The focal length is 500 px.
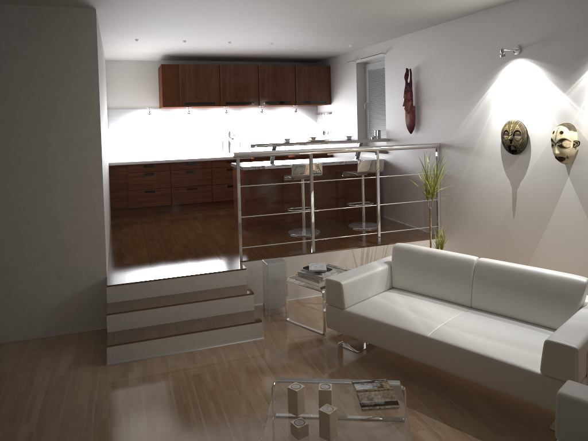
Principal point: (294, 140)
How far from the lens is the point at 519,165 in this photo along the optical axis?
14.7 feet

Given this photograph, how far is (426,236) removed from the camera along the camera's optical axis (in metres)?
5.63

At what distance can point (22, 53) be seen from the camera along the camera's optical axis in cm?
418

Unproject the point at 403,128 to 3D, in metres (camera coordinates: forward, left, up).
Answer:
(6.26, -1.37, 0.15)

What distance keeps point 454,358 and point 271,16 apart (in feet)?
10.9

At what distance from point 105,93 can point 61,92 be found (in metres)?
3.05

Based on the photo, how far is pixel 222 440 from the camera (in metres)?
2.84

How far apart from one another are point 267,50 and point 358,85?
4.68 ft

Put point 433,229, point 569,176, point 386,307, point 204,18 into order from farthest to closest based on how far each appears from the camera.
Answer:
1. point 433,229
2. point 204,18
3. point 569,176
4. point 386,307

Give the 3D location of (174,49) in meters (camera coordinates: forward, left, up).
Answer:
(6.82, 1.62, 1.23)

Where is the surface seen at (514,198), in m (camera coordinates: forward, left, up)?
(4.55, -1.99, -0.53)

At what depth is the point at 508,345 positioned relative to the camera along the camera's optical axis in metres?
3.05

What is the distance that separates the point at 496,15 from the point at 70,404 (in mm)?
4615

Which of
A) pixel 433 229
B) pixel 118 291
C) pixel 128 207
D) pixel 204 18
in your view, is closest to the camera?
pixel 118 291

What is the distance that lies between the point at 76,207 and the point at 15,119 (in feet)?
2.91

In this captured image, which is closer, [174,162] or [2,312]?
[2,312]

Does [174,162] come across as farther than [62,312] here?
Yes

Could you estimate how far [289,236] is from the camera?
5.83 m

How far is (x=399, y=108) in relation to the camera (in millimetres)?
6342

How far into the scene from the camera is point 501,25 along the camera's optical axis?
4618 millimetres

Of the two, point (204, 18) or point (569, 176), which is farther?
point (204, 18)

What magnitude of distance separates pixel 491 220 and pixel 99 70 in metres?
3.98

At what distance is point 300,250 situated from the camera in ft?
17.1
